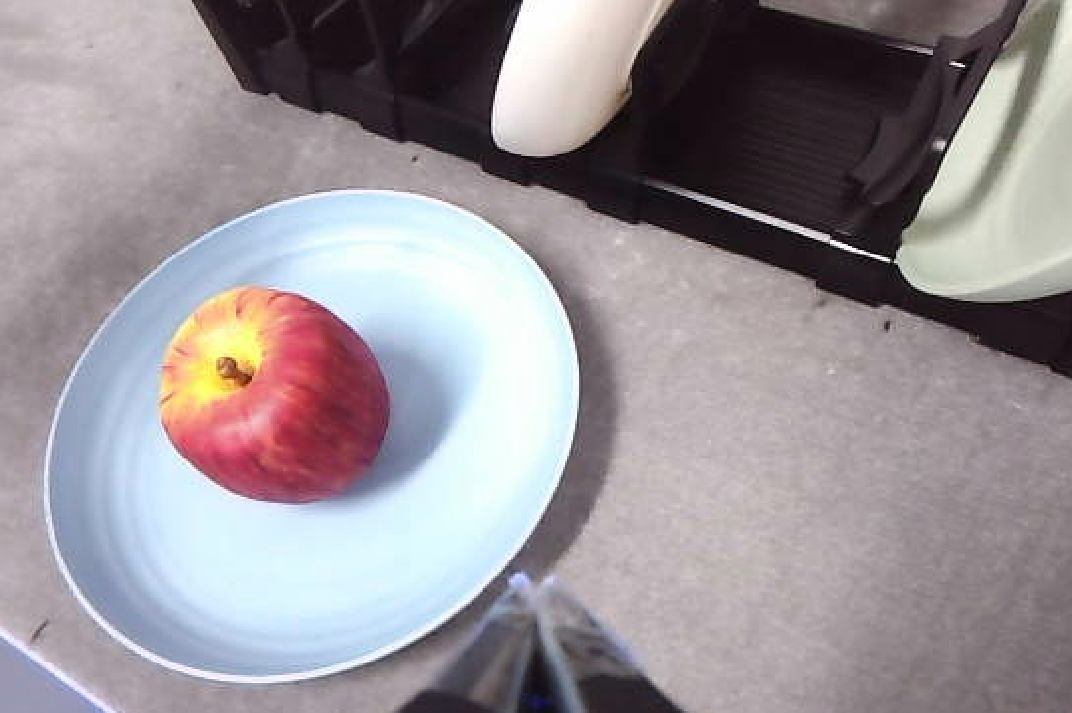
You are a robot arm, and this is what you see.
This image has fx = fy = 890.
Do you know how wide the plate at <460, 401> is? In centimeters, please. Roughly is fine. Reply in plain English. The estimated width of the plate at <460, 401> is 20 centimeters.
